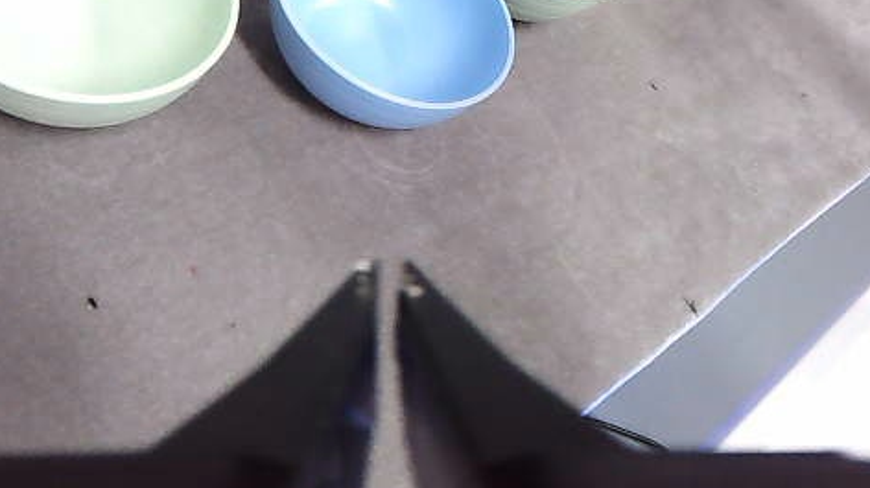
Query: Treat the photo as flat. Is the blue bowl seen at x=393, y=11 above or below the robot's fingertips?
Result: above
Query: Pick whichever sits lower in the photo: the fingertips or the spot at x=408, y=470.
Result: the spot at x=408, y=470
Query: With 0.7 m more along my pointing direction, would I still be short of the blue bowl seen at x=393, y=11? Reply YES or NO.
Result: NO
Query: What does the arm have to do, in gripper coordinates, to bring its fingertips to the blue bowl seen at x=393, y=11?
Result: right 0.002 m / down 0.039 m / forward 0.374 m
